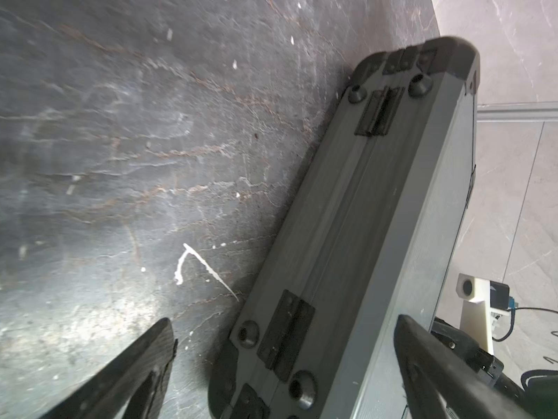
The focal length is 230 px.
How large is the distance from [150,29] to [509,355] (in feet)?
3.008

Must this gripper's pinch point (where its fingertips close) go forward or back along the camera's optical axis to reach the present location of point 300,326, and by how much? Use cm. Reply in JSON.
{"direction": "forward", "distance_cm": 5.2}

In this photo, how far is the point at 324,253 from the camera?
16.1 centimetres

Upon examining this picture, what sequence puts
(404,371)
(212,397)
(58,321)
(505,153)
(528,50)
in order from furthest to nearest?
(505,153)
(528,50)
(212,397)
(58,321)
(404,371)

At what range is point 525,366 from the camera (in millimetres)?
574

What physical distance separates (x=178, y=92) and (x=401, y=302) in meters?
0.172

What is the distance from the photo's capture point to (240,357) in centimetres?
16.4

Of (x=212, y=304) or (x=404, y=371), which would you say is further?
(x=212, y=304)

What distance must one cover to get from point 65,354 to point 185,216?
0.081 m

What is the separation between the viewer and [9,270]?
98 mm

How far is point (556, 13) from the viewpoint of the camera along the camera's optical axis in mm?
356

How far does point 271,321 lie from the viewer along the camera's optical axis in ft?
0.531

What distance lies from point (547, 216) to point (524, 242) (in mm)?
75

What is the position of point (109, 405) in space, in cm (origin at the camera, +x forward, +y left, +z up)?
(6.4, 4.4, -4.8)

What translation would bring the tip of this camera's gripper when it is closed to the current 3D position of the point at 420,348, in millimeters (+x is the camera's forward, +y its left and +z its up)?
(-21, -44, 6)

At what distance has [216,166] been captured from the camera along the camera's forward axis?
151 mm

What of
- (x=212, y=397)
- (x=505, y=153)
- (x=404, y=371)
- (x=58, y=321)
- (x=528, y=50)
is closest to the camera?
(x=404, y=371)

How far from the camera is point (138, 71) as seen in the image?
112mm

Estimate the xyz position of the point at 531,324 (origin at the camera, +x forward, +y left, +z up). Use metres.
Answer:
(0.571, -0.625, -0.266)

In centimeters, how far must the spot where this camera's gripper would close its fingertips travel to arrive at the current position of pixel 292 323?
6.0

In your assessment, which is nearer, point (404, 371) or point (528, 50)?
point (404, 371)

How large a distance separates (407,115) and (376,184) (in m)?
0.054

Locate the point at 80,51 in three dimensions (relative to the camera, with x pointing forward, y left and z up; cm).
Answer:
(9.7, 8.3, 6.2)

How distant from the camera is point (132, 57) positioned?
11.0 cm

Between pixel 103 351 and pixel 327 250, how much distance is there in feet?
0.453

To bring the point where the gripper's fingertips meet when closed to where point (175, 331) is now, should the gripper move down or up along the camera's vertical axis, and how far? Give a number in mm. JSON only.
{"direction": "down", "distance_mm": 26}

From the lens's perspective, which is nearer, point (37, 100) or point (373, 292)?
point (37, 100)
